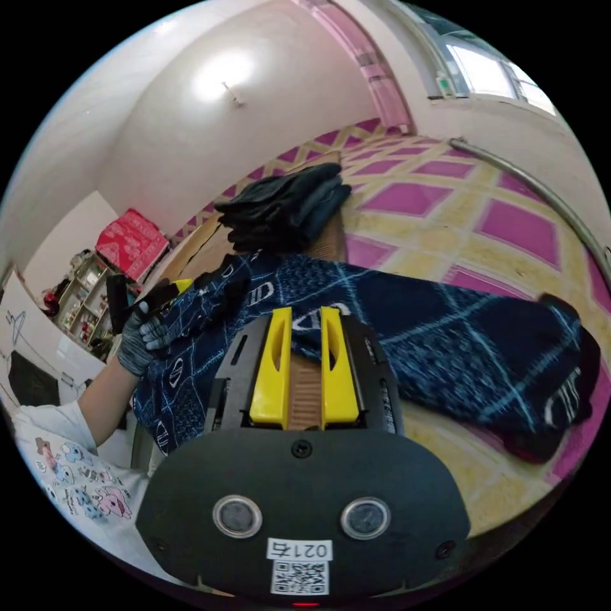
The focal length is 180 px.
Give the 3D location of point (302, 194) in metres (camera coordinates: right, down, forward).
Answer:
(-0.009, -0.252, 0.345)

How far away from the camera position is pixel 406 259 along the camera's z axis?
10.19 inches

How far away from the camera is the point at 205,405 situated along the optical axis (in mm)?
242

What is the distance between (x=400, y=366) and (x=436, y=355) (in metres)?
0.043

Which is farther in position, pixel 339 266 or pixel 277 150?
pixel 277 150

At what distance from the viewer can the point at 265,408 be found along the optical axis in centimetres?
6.2

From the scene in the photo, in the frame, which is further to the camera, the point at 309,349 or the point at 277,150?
the point at 277,150

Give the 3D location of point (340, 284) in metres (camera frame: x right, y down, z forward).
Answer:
(0.053, -0.041, 0.275)

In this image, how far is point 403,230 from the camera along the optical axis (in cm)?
29.7

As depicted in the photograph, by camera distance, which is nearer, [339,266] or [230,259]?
[339,266]

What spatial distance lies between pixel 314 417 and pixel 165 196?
9.634ft

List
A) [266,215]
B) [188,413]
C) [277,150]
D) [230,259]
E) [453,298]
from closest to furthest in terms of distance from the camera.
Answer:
[453,298] → [188,413] → [266,215] → [230,259] → [277,150]

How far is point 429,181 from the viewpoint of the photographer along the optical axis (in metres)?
0.353

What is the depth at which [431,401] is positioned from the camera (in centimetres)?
14.2

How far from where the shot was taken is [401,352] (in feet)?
0.598

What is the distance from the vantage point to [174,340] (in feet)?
1.362

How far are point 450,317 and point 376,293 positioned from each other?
0.105 meters

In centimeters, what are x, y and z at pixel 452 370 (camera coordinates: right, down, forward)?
(15.3, 6.3, 14.6)

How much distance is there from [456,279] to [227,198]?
221.8 centimetres

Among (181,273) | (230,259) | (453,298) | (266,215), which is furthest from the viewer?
(181,273)

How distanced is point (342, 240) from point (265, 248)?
0.669ft

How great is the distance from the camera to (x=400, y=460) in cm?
3.9

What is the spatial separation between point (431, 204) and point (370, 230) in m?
0.167
